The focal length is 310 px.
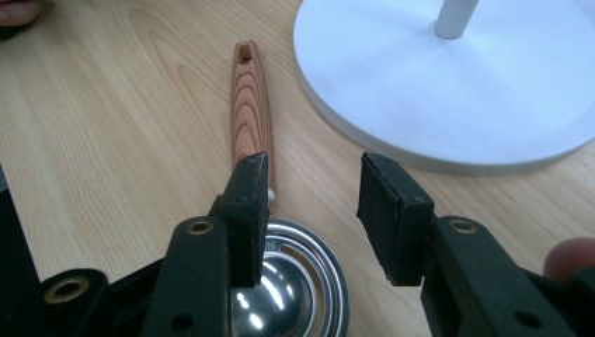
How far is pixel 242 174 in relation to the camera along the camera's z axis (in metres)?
0.090

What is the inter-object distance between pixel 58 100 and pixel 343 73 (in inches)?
7.74

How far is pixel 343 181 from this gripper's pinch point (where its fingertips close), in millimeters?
57

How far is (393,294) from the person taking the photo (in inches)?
5.47

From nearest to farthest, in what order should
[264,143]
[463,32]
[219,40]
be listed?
1. [264,143]
2. [463,32]
3. [219,40]

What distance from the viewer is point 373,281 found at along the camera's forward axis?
14.2 centimetres

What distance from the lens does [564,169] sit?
0.162 meters

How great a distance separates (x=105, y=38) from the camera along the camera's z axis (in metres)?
0.239

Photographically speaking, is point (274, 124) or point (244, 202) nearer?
point (244, 202)

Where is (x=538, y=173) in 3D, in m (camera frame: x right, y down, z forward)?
(0.130, 0.003, 0.162)

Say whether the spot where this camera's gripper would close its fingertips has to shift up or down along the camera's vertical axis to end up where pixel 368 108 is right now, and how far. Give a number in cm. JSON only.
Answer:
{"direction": "up", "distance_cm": 4.1}

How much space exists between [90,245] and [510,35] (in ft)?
0.920

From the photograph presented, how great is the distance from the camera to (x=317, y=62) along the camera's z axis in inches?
7.72

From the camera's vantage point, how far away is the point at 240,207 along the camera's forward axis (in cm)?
7.4

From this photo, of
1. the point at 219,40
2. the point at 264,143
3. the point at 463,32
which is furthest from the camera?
the point at 219,40

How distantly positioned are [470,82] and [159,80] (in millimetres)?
203

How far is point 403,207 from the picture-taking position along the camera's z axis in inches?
2.88

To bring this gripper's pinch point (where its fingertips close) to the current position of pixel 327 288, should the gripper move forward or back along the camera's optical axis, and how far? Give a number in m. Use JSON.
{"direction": "forward", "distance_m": 0.023}

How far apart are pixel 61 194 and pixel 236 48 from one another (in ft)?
0.456

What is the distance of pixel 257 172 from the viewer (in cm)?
9.3

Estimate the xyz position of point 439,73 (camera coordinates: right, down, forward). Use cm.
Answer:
(8.8, -5.8, 18.7)

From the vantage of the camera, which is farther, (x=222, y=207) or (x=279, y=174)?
(x=279, y=174)

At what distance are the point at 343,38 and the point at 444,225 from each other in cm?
16.9

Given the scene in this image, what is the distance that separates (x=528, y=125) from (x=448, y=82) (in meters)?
0.049

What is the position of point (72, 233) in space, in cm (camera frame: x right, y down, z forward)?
(-12.1, 3.5, 16.3)

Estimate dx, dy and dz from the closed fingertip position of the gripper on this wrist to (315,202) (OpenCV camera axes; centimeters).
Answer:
(0.1, 1.2, 5.0)

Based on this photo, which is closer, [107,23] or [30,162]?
[30,162]
